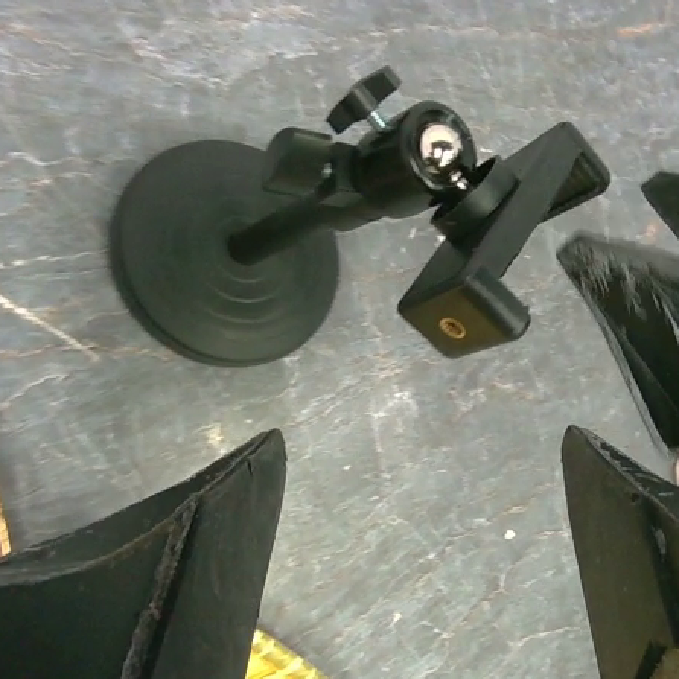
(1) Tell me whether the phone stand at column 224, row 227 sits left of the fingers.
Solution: yes
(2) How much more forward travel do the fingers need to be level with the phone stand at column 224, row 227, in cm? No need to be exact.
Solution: around 15 centimetres
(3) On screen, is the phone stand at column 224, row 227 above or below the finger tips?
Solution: above
